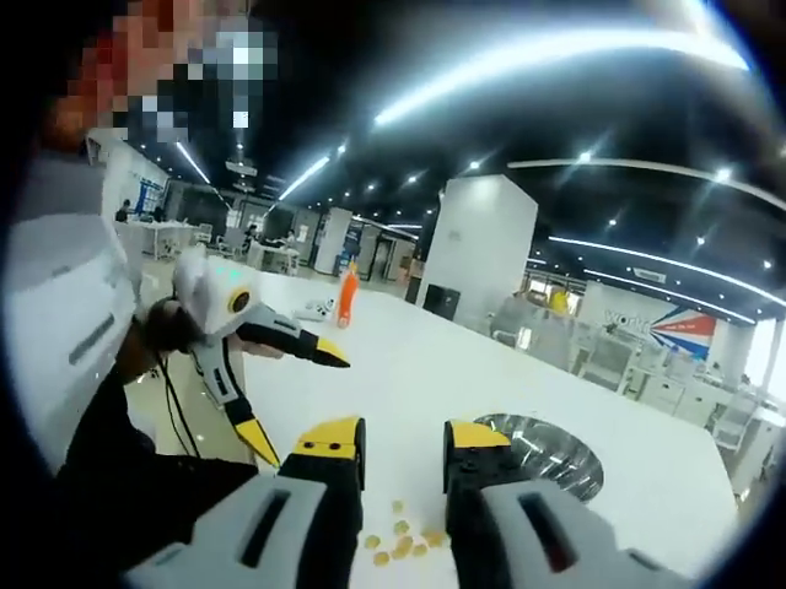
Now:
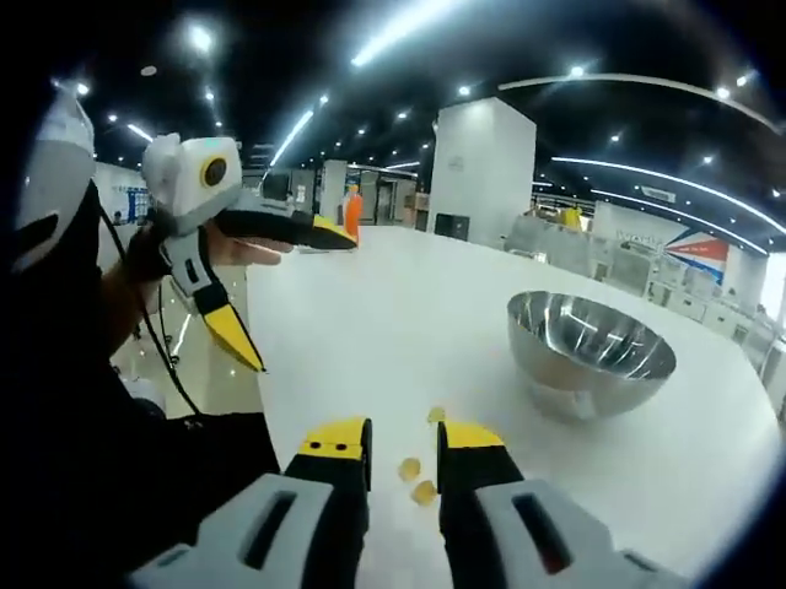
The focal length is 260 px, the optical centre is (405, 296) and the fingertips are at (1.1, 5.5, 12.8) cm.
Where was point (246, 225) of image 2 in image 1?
[260, 336]
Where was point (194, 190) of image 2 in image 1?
[222, 315]
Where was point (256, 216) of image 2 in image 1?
[269, 331]
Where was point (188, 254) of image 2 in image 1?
[215, 364]
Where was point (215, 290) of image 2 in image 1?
[242, 403]
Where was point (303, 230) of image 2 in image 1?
[308, 348]
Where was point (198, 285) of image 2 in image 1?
[227, 397]
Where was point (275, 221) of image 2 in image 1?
[284, 338]
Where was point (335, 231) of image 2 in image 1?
[334, 354]
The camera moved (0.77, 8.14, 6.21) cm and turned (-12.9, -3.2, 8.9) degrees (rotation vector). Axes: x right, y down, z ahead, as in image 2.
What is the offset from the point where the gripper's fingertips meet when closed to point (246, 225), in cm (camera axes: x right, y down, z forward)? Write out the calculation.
In image 1: (260, 336)
Lens distortion: too large to triangulate
Depth by eye ≈ 20.5 cm
Right of the camera ≈ -15.0 cm
Down from the camera ≈ -6.7 cm
From the fingertips = (right, down, depth) - fingertips = (-15.0, -6.7, 20.5) - (1.1, 5.5, 12.8) = (-16.1, -12.2, 7.7) cm
Between the fingers? no
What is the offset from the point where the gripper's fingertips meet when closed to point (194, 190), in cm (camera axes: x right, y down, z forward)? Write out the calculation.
In image 1: (222, 315)
Lens distortion: too large to triangulate
Depth by eye ≈ 13.4 cm
Right of the camera ≈ -15.8 cm
Down from the camera ≈ -7.9 cm
From the fingertips = (right, down, depth) - fingertips = (-15.8, -7.9, 13.4) - (1.1, 5.5, 12.8) = (-16.9, -13.4, 0.6) cm
Between the fingers? no
